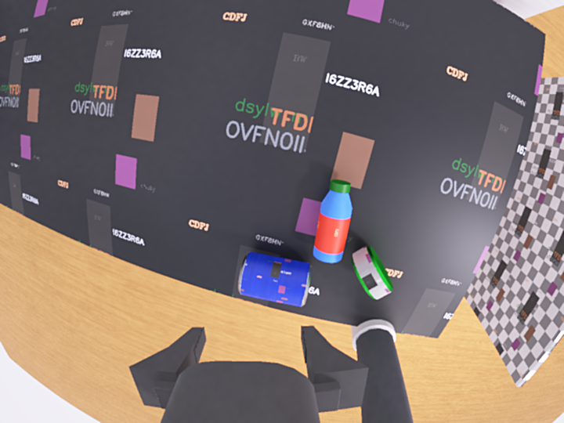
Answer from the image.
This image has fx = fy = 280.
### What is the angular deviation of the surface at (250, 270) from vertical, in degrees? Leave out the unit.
48

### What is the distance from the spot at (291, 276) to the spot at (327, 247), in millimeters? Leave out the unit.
73

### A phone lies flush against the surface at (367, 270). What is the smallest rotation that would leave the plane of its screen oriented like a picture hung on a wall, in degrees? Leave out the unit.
49

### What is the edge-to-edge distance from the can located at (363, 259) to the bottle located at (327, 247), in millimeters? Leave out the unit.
15

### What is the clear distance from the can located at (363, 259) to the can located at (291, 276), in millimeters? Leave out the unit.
65

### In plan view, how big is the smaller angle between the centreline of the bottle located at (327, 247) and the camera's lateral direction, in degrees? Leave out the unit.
84

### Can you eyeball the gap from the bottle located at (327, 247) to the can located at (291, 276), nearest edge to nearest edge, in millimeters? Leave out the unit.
18

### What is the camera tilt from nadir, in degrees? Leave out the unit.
21

